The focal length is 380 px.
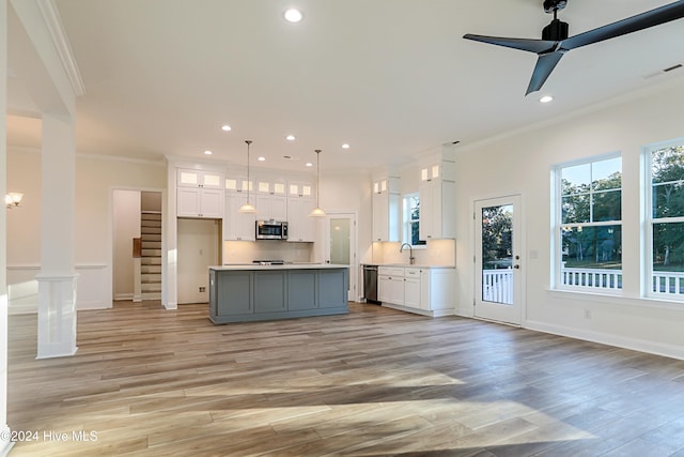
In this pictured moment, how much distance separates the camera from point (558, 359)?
4.11m

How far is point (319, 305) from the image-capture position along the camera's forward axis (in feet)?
22.6

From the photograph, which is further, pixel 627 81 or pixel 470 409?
pixel 627 81

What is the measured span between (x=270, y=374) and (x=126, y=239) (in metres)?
7.62

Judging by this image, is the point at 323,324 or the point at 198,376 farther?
the point at 323,324

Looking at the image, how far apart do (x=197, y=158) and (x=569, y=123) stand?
662 centimetres

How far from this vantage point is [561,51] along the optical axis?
2.99 metres

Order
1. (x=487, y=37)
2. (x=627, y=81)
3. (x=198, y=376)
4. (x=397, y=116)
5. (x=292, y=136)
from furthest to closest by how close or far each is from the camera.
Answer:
(x=292, y=136) → (x=397, y=116) → (x=627, y=81) → (x=198, y=376) → (x=487, y=37)

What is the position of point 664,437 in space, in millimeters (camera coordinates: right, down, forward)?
(2062, 1334, 2426)

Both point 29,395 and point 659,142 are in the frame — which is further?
point 659,142

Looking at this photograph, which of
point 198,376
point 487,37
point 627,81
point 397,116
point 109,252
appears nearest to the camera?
point 487,37

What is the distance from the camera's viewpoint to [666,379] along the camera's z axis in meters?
3.47

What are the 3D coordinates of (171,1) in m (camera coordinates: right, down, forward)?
(-1.29, -1.71, 2.87)

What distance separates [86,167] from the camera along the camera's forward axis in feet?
25.0

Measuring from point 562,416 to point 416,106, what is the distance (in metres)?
3.77

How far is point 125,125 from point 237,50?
10.4 feet

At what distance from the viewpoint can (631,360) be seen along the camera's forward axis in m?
4.06

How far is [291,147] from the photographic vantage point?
6.95 m

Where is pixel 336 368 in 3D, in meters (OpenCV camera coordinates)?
(-0.06, 1.40, 3.79)

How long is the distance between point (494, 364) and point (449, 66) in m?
3.10

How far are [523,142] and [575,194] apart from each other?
3.67 ft

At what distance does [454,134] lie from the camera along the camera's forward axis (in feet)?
20.4

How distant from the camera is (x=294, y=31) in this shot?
3.27m
